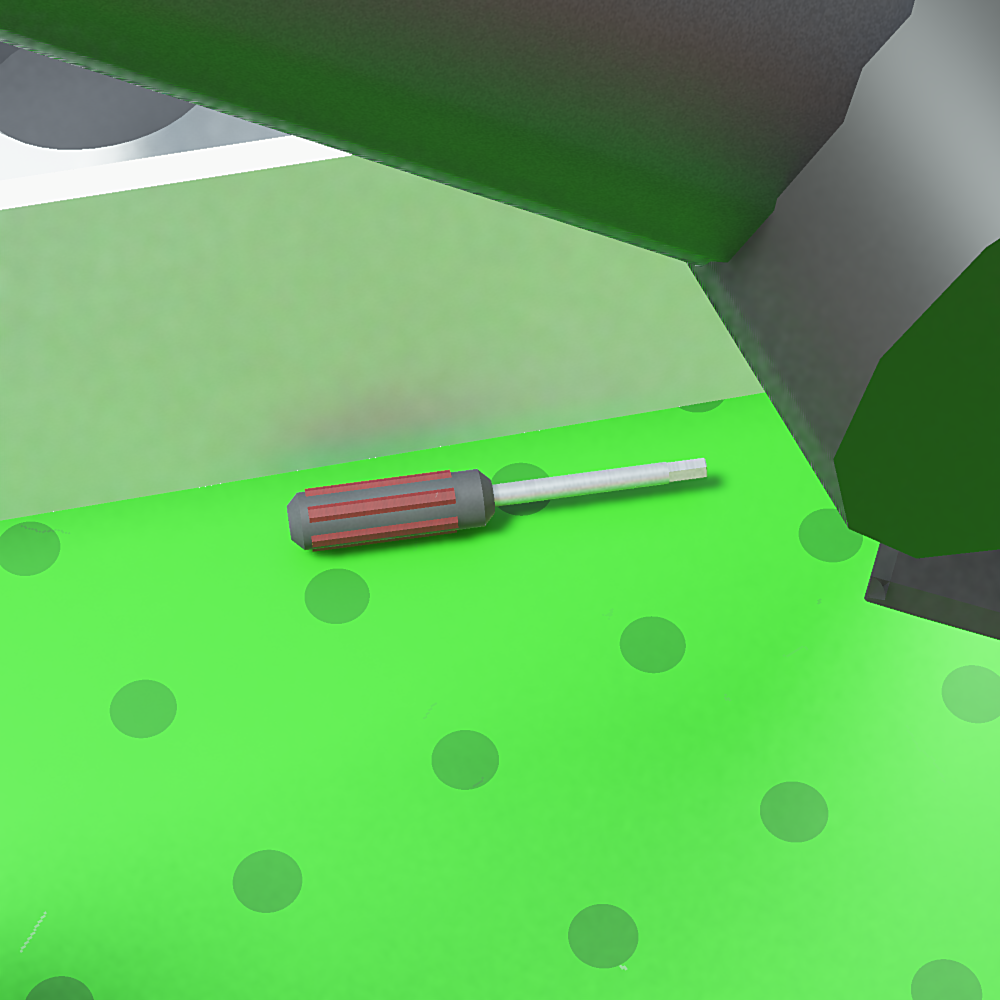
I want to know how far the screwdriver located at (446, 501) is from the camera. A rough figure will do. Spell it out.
seventy-one centimetres

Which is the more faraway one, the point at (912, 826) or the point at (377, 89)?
the point at (912, 826)

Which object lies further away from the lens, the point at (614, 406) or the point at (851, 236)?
the point at (614, 406)

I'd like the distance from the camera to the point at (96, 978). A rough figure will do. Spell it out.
sixty-five centimetres

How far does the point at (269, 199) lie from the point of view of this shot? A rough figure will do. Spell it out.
sixty-four centimetres

